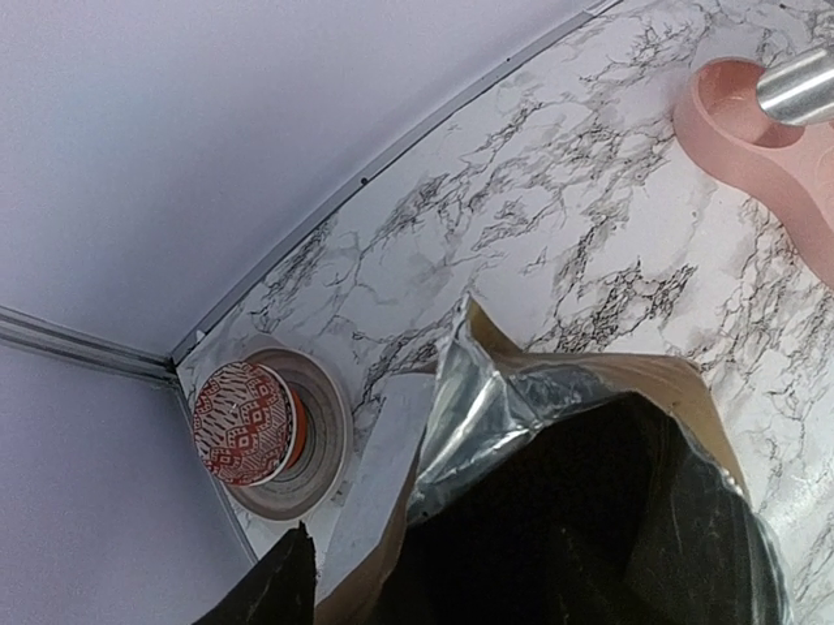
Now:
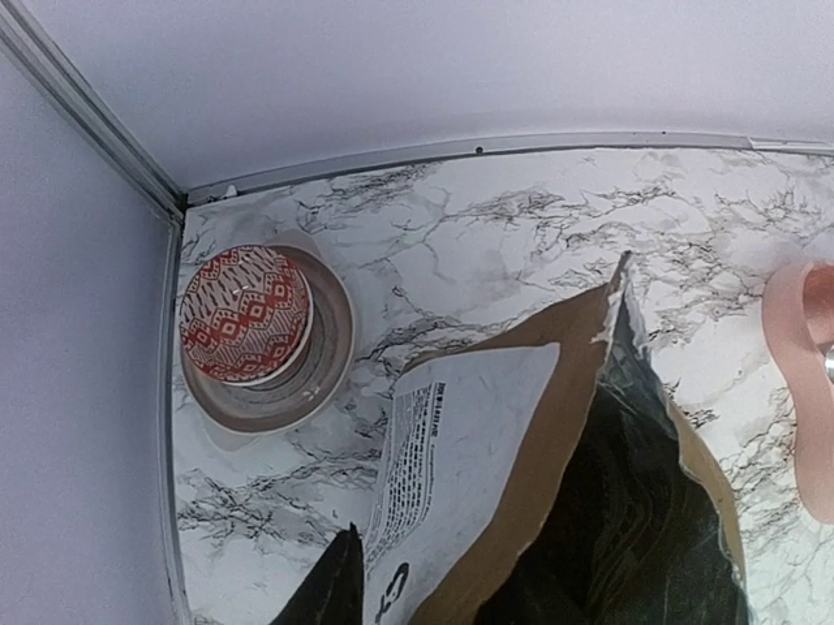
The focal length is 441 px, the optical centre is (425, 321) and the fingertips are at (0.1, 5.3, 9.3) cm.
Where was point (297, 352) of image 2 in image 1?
[294, 433]
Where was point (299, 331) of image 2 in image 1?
[289, 415]
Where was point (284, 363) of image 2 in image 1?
[289, 447]
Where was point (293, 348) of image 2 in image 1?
[288, 428]
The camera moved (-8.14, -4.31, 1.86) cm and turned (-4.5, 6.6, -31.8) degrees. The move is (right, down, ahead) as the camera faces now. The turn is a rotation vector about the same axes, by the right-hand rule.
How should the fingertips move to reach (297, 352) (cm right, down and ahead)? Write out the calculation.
Match in image 1: (294, 433)
Lens distortion: too large to triangulate
Estimated depth ≈ 34.0 cm
Right of the camera ≈ -10.1 cm
Down from the camera ≈ 2.4 cm
From the fingertips = (right, down, depth) - fingertips = (-10.1, 2.4, 34.0) - (0.1, 5.3, 9.3) = (-10.2, -2.9, 24.7) cm
Between the fingers? no
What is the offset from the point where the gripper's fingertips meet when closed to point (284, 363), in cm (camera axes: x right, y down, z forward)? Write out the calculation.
Match in image 1: (289, 447)
Lens distortion: too large to triangulate
Estimated depth ≈ 33.7 cm
Right of the camera ≈ -11.2 cm
Down from the camera ≈ 3.4 cm
From the fingertips = (right, down, depth) - fingertips = (-11.2, 3.4, 33.7) - (0.1, 5.3, 9.3) = (-11.3, -1.9, 24.4) cm
Between the fingers? no
